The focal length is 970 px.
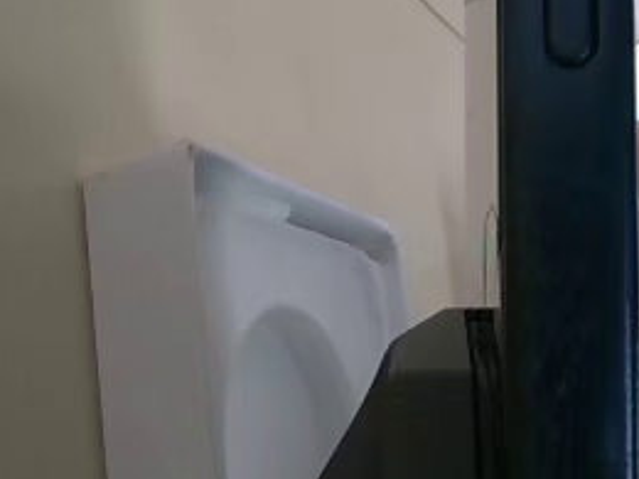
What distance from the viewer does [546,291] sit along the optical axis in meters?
0.062

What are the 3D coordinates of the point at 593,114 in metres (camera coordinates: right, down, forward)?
(0.018, -0.008, 0.063)

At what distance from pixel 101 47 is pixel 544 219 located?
0.143 m

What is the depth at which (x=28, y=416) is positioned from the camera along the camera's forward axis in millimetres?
152

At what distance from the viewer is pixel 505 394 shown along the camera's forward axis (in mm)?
63

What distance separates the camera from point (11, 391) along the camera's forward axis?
14.9 centimetres

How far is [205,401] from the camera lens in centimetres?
16.3

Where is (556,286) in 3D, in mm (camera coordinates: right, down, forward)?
(16, 3, 62)

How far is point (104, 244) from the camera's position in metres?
0.171

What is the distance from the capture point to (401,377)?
77 mm

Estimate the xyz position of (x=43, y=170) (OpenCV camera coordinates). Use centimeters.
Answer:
(-4.5, -1.1, 16.7)

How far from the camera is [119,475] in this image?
0.163 metres

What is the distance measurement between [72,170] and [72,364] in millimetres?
34

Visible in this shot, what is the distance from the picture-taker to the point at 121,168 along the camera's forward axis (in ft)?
0.574

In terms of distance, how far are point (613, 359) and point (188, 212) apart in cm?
11.8
